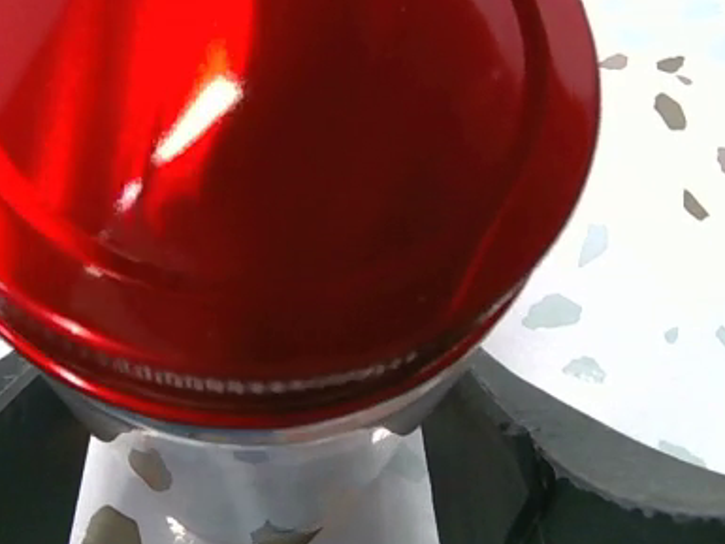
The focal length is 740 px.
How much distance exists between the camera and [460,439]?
11.1 cm

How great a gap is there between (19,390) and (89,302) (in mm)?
55

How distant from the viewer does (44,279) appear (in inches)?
2.12

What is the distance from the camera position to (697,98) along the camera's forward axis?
0.228m

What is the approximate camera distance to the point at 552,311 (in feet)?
0.638

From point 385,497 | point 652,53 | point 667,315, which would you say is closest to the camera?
point 385,497

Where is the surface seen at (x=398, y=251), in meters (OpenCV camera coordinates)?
(0.003, -0.002, 0.059)

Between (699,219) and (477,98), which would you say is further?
(699,219)

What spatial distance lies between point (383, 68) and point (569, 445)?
49 millimetres

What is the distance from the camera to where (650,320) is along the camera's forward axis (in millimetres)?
196

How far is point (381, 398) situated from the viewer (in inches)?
2.47

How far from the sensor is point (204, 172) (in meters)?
0.057

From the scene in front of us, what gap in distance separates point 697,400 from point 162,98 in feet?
0.551

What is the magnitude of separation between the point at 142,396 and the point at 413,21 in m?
0.040

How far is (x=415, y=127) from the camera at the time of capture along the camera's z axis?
62 mm

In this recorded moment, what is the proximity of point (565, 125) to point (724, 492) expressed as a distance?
3.6cm

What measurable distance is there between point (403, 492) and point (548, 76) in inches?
4.95

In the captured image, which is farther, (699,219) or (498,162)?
(699,219)

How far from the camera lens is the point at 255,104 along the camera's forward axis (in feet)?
0.196

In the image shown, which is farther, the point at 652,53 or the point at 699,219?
the point at 652,53

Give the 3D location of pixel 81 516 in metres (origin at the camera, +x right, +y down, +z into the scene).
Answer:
(-0.063, 0.055, 0.163)

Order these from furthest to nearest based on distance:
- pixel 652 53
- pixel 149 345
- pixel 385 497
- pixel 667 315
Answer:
pixel 652 53
pixel 667 315
pixel 385 497
pixel 149 345

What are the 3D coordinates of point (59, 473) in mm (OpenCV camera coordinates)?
(-49, 32, 116)
